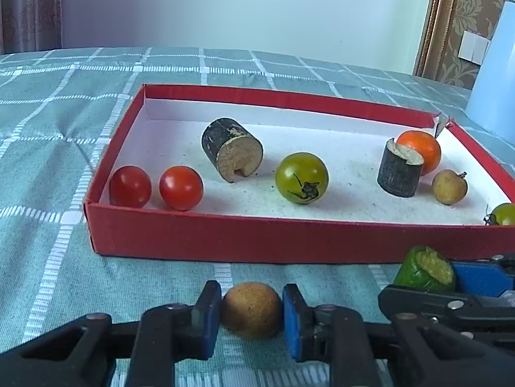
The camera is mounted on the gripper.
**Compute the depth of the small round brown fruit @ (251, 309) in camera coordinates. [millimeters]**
136 millimeters.

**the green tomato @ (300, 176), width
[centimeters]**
3.4 centimeters.

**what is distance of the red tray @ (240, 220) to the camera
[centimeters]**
16.9 centimeters.

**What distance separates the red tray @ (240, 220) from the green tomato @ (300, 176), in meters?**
0.068 meters.

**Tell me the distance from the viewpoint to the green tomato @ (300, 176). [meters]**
0.222 meters.

